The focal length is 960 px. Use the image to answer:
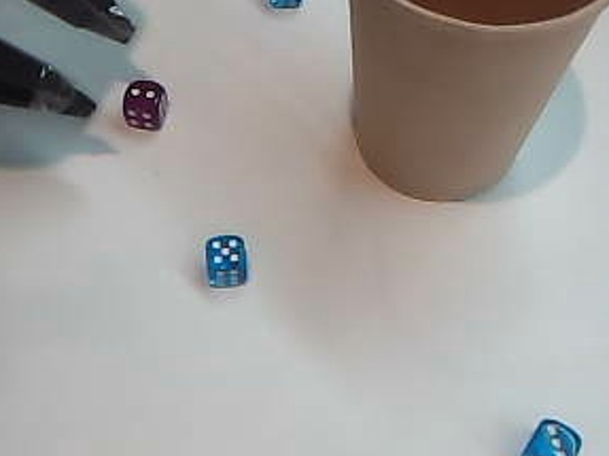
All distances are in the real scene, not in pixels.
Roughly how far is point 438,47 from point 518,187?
9.2 cm

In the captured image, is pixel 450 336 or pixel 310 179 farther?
pixel 310 179

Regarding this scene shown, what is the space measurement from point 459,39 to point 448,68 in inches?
0.55

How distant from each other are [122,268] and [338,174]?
0.074m

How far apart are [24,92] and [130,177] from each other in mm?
48

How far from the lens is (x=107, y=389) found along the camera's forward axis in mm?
271

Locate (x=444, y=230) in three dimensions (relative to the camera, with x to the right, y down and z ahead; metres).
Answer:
(0.043, 0.001, 0.300)

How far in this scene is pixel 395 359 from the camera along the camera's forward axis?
0.912 feet

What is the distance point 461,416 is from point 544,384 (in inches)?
1.02

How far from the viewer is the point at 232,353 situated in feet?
0.910

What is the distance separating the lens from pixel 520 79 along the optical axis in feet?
0.790

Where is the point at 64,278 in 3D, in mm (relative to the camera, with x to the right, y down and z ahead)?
(-72, 15, 288)

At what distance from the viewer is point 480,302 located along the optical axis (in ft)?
0.944

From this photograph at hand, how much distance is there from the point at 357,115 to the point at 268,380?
0.087 m

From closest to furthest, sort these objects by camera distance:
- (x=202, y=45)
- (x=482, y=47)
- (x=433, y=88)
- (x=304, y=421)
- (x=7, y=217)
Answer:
1. (x=482, y=47)
2. (x=433, y=88)
3. (x=304, y=421)
4. (x=7, y=217)
5. (x=202, y=45)

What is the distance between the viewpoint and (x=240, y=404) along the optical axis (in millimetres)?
270

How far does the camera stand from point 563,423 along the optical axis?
10.49 inches

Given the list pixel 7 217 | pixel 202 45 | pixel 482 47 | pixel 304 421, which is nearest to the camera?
pixel 482 47

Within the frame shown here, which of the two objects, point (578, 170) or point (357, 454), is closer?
point (357, 454)

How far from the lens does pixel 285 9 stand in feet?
1.123

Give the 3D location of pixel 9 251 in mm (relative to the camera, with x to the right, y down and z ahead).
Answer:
(-90, 7, 292)

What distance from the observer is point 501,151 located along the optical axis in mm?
283

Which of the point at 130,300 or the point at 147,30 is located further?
the point at 147,30
